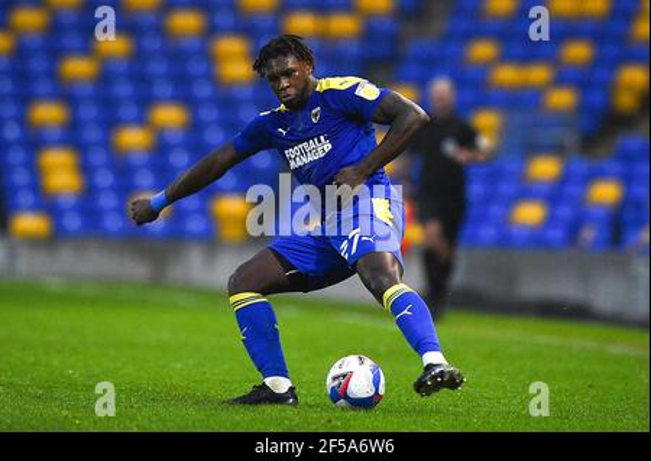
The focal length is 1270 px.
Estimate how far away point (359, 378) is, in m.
6.996
